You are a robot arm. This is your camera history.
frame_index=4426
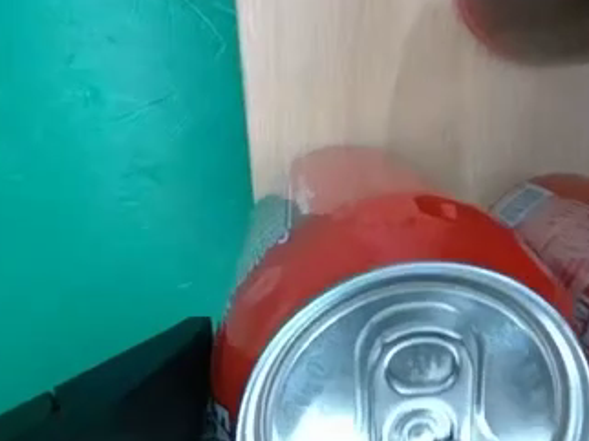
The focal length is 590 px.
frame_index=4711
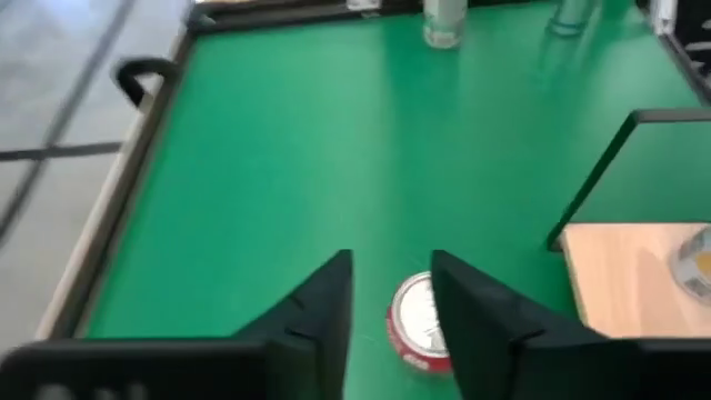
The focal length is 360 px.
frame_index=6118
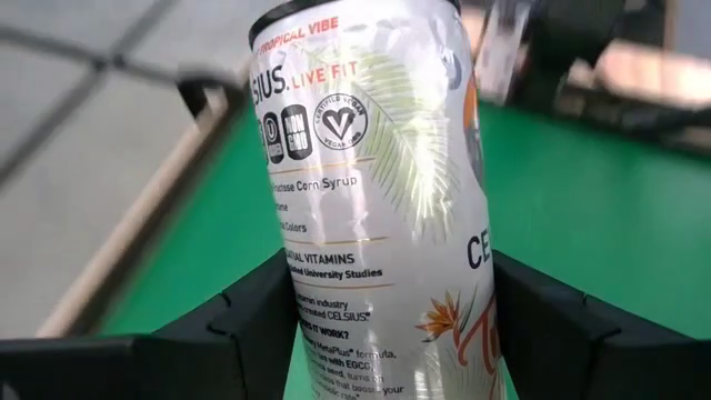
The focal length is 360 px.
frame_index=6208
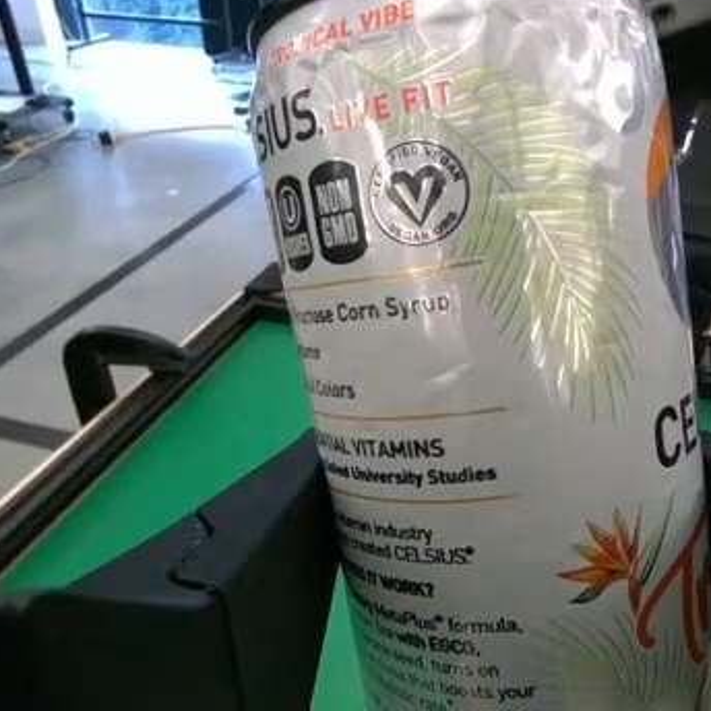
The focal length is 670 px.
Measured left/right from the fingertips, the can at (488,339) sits 6mm left.
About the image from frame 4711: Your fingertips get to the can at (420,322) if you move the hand 29mm right, 96mm down and 95mm forward.
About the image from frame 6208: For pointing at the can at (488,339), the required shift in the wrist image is up.
